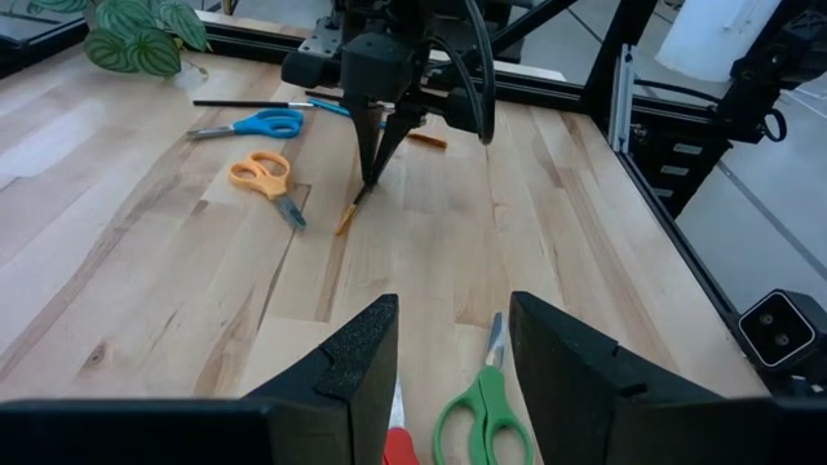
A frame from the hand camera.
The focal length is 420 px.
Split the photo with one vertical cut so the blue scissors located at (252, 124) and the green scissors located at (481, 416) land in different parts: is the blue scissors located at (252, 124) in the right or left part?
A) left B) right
A
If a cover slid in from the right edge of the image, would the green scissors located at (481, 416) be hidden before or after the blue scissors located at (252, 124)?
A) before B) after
A
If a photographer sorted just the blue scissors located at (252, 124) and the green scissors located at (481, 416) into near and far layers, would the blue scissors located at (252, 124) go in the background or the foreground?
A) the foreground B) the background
B
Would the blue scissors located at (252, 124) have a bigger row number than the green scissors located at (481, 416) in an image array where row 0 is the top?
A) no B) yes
A
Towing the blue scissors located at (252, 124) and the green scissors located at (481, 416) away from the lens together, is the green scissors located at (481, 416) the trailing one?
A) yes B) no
A
